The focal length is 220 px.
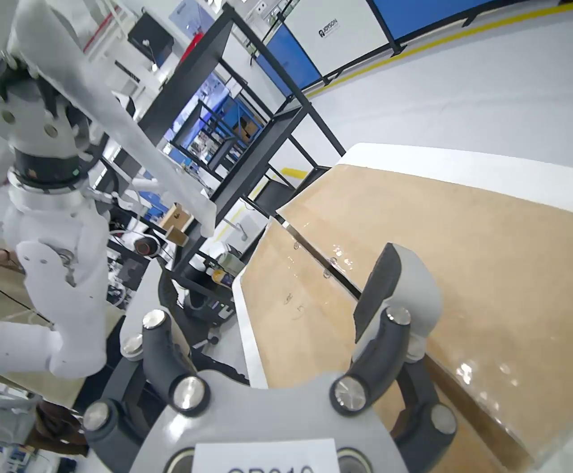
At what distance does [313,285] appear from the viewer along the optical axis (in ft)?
0.697

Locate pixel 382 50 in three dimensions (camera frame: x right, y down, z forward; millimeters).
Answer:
(1298, -2338, 2498)

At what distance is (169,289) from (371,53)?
371.5cm

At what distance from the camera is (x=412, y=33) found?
2095 millimetres

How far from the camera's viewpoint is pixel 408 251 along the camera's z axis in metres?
0.090

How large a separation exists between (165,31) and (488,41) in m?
3.791

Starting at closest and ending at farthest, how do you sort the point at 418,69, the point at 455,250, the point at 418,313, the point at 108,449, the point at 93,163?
the point at 108,449 < the point at 418,313 < the point at 455,250 < the point at 93,163 < the point at 418,69

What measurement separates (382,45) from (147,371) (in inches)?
142.58

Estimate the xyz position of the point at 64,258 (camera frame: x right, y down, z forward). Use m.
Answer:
(-0.267, 0.025, 0.258)

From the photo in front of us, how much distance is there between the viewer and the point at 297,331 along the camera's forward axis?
0.666 feet

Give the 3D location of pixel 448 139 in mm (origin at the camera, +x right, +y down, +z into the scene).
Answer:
(970, -564, 1164)

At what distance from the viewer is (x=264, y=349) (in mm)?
228

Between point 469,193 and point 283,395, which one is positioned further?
point 469,193

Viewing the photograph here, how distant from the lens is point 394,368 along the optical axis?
63 millimetres

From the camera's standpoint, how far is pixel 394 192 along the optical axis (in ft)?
0.667

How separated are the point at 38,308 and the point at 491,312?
1.509ft

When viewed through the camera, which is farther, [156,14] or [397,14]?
[156,14]

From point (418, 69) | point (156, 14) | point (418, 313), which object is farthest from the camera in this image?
point (156, 14)

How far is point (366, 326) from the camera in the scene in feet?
0.262

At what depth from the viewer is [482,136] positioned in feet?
3.315

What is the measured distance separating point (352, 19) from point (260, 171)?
2.949m

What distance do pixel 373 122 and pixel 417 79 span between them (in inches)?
20.18

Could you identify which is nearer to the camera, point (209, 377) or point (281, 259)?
point (209, 377)
